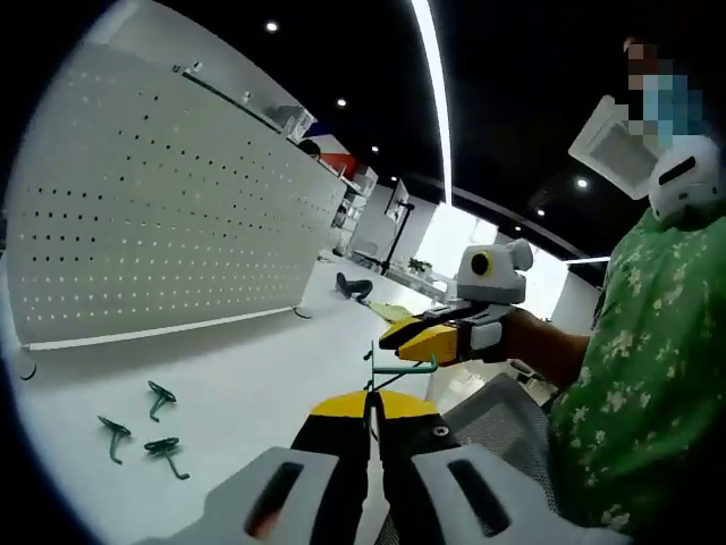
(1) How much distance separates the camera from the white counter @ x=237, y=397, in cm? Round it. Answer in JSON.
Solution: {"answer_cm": 27}
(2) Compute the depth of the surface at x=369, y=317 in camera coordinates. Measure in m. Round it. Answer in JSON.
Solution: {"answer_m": 0.87}
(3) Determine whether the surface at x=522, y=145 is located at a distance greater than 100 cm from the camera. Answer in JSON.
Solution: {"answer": true}
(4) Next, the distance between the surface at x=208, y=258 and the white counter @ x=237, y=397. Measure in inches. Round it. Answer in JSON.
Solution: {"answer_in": 9}
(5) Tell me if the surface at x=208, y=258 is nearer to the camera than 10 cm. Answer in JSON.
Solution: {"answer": false}
